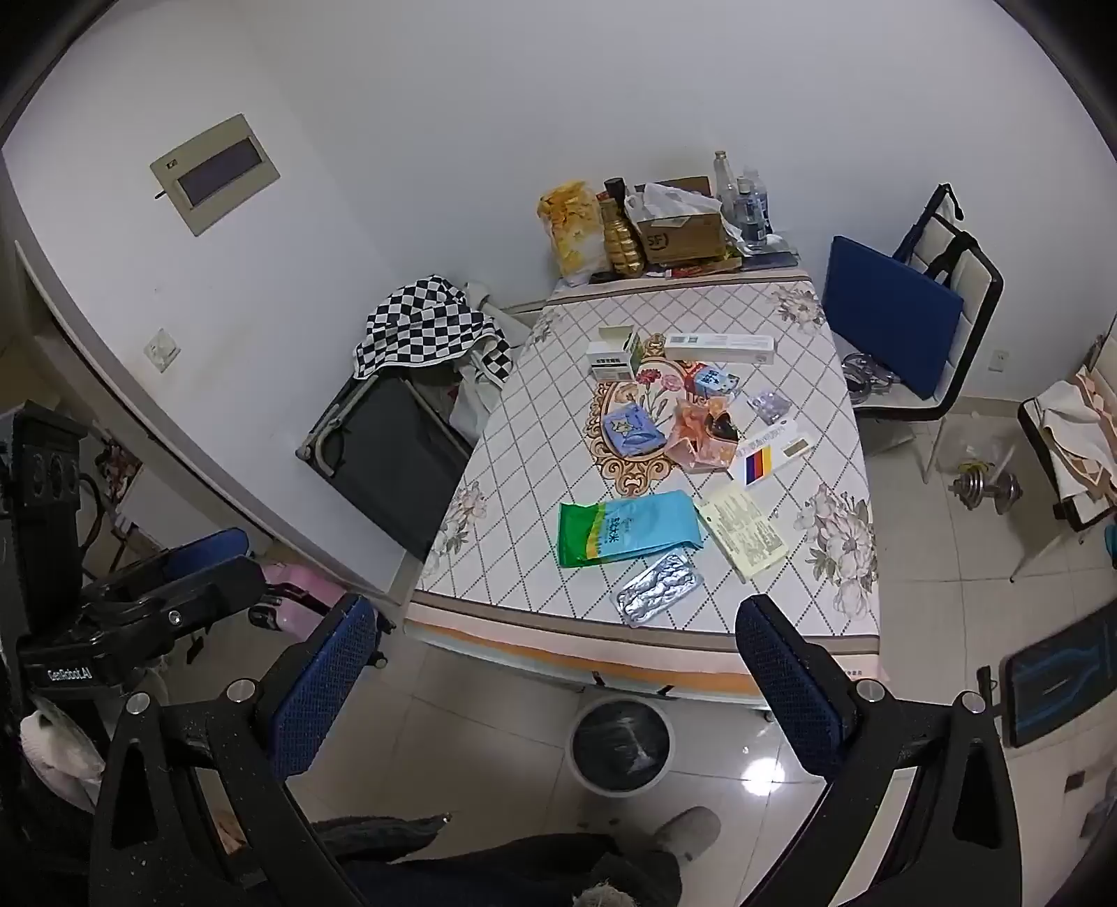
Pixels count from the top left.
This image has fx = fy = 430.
* **the silver blister pack len:** 11.3 centimeters
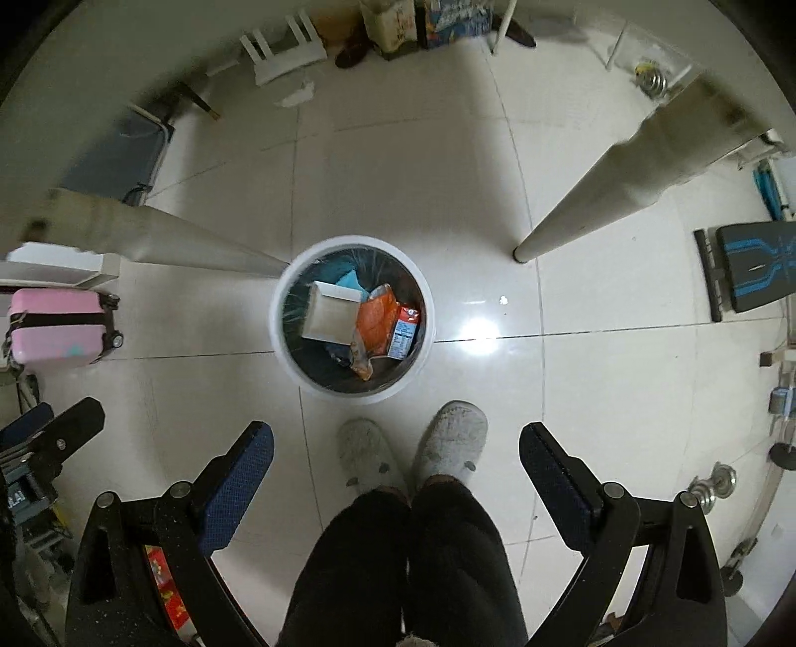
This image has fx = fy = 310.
* **the orange plastic wrapper @ (377,317) len:** 10.8 centimeters
